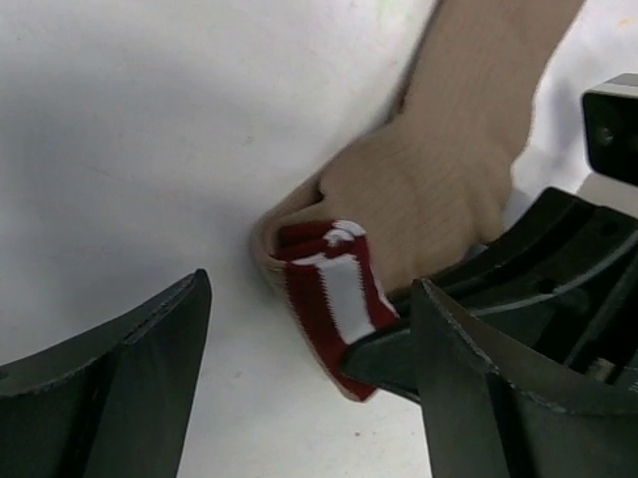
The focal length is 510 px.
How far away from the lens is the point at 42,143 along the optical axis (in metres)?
0.125

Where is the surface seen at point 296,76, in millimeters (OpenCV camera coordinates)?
(-7, -51, 160)

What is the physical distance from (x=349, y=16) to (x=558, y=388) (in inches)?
5.21

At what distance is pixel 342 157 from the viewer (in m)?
0.180

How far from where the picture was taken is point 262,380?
0.195 metres

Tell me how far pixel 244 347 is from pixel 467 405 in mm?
109

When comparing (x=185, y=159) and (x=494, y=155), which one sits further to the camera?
(x=494, y=155)

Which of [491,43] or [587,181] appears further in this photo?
[587,181]

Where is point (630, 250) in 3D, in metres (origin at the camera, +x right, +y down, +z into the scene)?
(0.117, 0.004, 0.188)

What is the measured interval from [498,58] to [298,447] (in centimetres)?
18.5

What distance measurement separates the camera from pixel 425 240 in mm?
214

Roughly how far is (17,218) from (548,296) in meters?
0.170

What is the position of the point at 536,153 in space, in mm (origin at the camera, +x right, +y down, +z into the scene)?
(109, -43, 253)

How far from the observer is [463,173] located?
213 mm

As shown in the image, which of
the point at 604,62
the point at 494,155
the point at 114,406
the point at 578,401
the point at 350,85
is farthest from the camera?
the point at 604,62

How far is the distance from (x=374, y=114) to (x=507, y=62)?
74 millimetres

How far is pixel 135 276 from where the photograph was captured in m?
0.151

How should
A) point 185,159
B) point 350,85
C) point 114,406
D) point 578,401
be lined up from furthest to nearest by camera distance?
point 350,85
point 185,159
point 114,406
point 578,401

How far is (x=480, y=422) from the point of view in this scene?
81mm

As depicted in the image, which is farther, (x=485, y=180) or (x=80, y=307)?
(x=485, y=180)

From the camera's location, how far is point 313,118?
16.9 centimetres

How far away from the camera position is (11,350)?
0.450 feet

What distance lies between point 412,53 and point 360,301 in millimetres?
92
